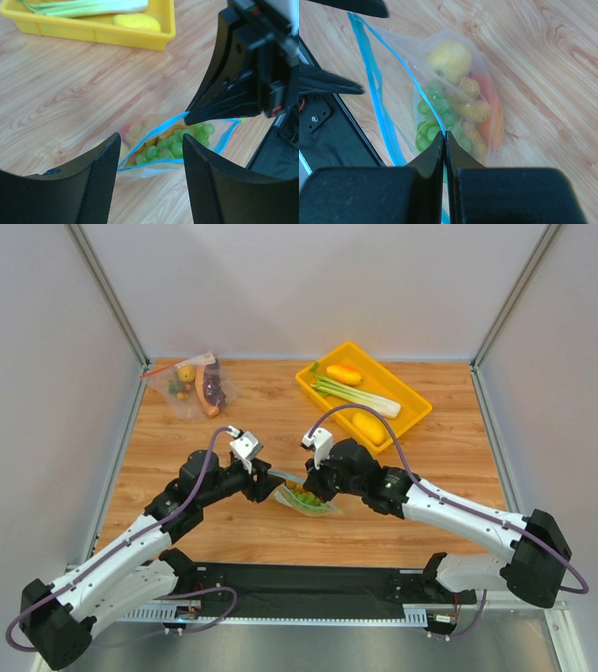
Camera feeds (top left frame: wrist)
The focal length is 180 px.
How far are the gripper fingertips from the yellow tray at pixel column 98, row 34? 0.354 meters
